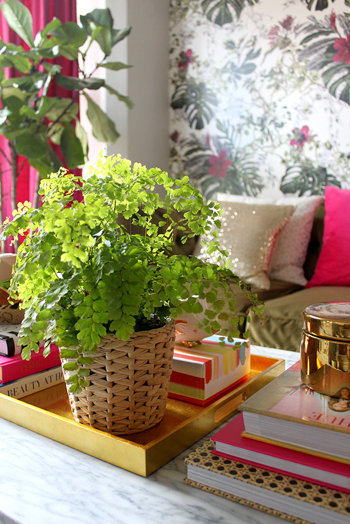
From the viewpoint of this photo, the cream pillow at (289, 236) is 2.32 m away.
